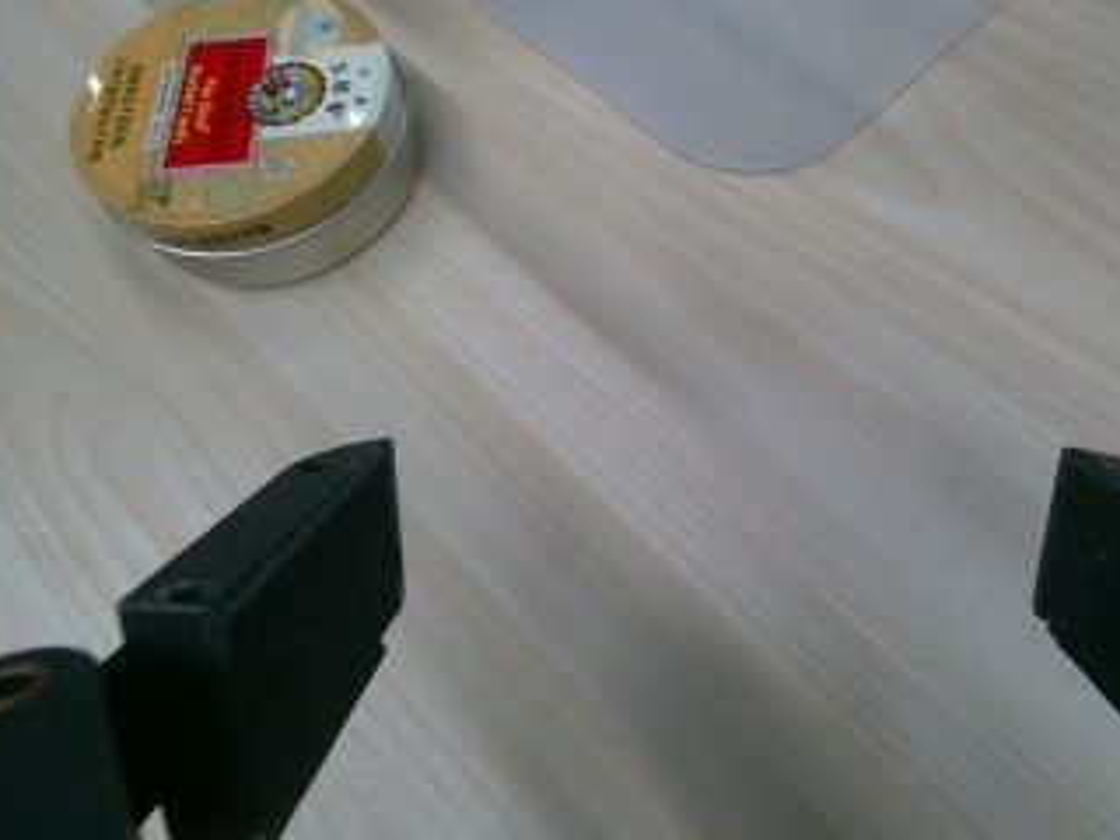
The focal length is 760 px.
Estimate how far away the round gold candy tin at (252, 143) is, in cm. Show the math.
Actual span ≈ 7.0 cm
Edges: (71, 143), (414, 143)
Span in pixels = 414 - 71 = 343 px
Depth = focal length * actual span / span in pixels = 760 * 7.0 / 343 = 15.5 cm
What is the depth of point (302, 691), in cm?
7.0
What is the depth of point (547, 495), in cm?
15.0
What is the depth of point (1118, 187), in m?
0.173
